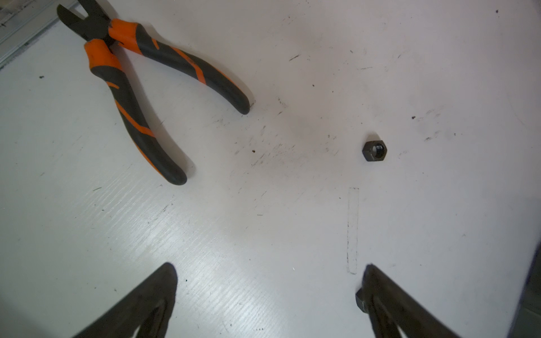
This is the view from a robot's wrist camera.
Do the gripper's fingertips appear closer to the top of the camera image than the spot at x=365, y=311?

yes

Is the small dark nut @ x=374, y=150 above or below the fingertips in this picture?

above

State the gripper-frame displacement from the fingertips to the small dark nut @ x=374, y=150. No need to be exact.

right: 4in; up: 1in; forward: 5in

